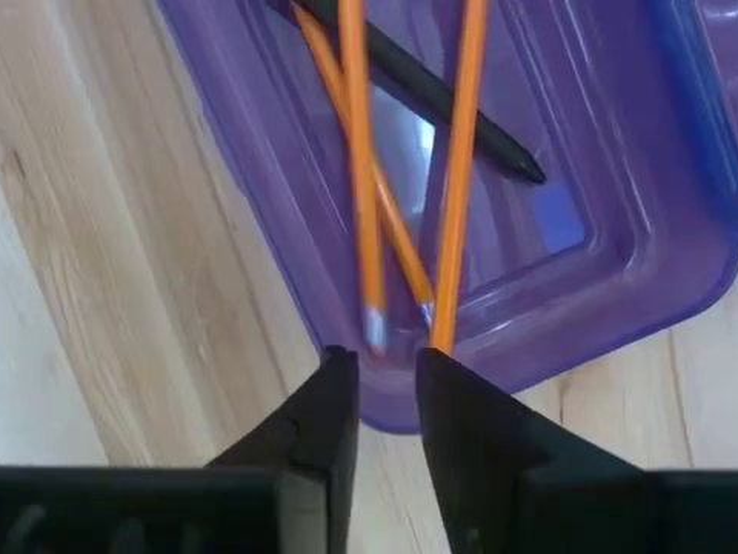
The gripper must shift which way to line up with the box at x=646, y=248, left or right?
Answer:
Looks like right.
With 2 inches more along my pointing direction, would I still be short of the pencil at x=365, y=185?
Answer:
Yes.
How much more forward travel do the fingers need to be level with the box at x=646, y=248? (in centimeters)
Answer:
That'd be 8.5 centimeters.
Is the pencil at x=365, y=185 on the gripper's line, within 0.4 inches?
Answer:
No.
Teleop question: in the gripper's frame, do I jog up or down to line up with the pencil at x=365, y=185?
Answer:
You'd move up.
